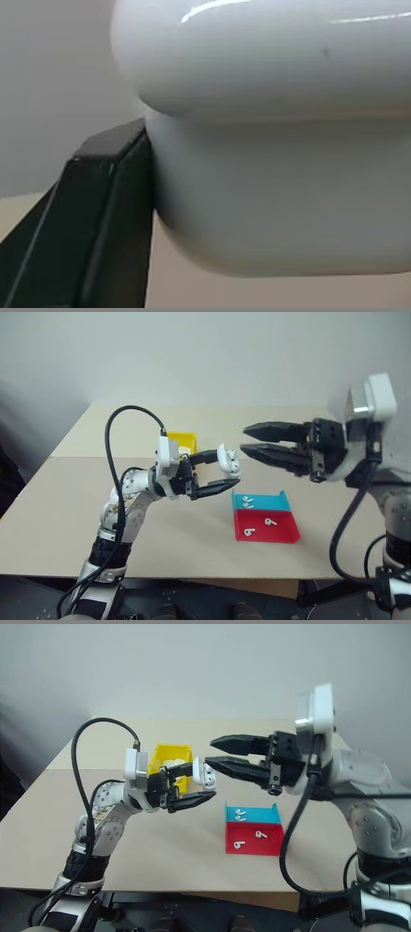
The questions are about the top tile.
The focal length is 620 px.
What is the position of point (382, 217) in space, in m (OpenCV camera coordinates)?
(0.026, 0.009, 0.089)

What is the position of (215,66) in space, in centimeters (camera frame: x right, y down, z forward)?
(0.1, -1.1, 7.6)

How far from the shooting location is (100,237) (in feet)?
0.227

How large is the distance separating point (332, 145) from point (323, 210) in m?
0.011

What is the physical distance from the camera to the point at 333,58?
0.074 meters

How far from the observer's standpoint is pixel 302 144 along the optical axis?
0.086 meters

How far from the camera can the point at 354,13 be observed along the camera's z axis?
72 millimetres

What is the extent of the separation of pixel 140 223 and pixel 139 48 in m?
0.026

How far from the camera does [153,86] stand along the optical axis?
0.080 m

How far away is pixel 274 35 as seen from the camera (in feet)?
0.244

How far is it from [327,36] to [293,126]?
0.054ft

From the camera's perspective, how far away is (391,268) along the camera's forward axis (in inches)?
3.67

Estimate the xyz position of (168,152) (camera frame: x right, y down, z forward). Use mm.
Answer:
(-5, 0, 91)

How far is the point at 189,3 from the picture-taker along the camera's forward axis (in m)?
0.077

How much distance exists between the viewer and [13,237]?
0.232ft
